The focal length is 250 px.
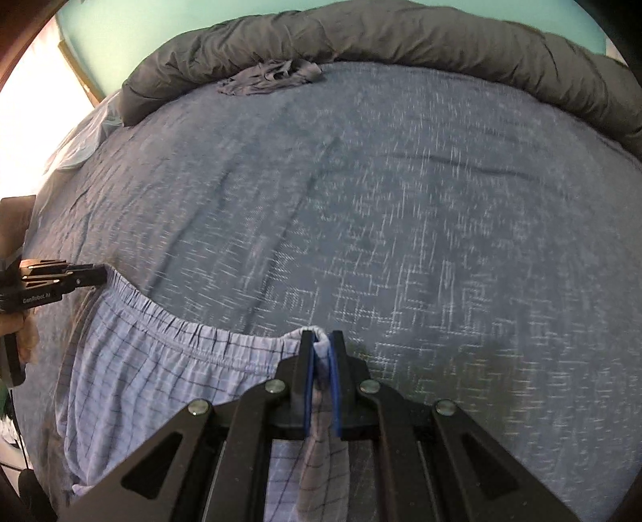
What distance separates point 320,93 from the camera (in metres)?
0.331

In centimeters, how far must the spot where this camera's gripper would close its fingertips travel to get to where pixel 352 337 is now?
2.7

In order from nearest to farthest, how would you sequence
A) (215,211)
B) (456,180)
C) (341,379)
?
1. (341,379)
2. (456,180)
3. (215,211)

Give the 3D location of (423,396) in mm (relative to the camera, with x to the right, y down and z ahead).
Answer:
(60, 69, 124)

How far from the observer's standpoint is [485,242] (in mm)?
160

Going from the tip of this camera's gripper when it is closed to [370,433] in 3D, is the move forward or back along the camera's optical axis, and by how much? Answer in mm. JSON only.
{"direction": "back", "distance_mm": 63}

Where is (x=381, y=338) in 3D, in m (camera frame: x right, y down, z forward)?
(0.037, 0.037, 0.146)

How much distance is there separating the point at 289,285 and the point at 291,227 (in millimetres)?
52

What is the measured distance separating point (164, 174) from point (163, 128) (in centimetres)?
26.7

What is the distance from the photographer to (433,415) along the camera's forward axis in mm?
63

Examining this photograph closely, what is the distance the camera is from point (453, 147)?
0.707ft

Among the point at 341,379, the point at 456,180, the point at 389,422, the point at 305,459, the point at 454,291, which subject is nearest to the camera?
the point at 389,422

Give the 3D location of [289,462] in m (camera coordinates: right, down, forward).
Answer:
(-0.019, 0.115, 0.122)

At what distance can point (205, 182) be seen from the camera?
0.841 ft

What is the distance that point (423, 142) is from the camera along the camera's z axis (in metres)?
0.226

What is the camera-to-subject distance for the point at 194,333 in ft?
0.562

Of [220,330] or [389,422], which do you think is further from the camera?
[220,330]

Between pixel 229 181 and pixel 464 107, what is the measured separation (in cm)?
34.9

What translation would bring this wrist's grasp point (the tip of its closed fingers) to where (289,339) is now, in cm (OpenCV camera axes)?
(-2.1, 0.3, 2.6)

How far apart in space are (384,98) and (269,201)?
256mm

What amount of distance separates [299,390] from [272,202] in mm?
178

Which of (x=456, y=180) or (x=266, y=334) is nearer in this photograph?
(x=266, y=334)

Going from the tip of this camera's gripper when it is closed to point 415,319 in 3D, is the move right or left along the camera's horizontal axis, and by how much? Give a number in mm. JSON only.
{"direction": "right", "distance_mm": 58}

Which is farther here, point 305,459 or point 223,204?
point 223,204

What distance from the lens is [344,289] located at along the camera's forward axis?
16.5cm

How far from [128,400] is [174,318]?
0.103 m

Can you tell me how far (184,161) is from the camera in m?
0.297
